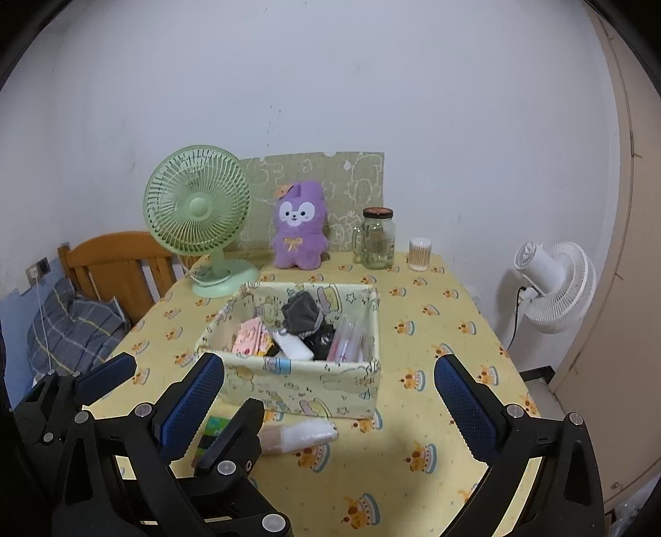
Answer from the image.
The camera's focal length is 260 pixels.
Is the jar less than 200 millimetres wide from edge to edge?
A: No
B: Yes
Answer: B: Yes
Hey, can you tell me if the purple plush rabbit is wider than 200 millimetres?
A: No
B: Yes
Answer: A: No
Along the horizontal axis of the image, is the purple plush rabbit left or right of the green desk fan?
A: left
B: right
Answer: B: right
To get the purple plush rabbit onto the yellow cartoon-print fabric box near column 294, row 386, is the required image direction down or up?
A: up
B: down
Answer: B: down
